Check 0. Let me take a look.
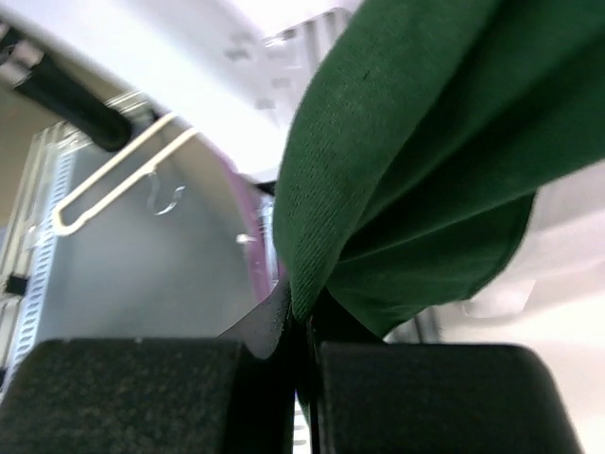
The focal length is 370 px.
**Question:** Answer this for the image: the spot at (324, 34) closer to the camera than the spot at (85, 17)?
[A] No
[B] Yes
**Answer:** [A]

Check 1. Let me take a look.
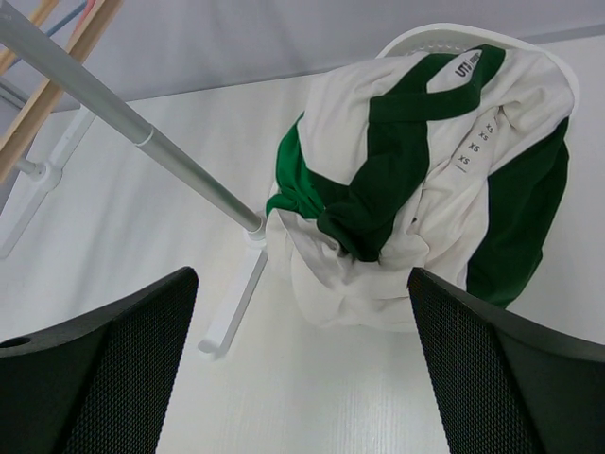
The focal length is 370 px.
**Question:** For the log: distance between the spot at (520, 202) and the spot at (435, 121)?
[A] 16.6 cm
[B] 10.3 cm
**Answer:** [B]

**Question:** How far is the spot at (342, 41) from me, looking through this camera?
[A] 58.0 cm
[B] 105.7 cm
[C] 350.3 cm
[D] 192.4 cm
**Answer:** [A]

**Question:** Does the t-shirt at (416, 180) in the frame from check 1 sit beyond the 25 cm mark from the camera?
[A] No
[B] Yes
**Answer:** [B]

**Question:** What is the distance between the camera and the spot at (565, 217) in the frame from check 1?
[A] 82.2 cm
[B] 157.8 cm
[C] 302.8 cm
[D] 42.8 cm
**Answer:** [D]

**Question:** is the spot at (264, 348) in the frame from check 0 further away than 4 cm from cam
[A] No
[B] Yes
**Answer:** [B]

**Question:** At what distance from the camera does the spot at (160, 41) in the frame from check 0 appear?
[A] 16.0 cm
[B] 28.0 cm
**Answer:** [A]

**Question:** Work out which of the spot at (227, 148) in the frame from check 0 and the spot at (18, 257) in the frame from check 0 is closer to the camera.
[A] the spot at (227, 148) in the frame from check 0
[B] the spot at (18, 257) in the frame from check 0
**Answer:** [A]

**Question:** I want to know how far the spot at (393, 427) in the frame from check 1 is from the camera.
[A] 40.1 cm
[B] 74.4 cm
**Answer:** [A]

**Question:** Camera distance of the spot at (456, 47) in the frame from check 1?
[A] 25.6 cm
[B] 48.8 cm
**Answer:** [B]

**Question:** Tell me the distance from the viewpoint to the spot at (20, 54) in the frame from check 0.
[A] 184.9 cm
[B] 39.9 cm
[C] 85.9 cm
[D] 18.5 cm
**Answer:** [B]

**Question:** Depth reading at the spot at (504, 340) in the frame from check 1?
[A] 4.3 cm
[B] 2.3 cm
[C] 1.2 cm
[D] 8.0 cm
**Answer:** [D]

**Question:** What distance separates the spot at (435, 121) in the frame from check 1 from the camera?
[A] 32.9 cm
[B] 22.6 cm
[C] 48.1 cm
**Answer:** [A]

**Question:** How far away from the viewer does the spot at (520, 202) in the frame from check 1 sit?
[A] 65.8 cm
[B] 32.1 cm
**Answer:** [B]

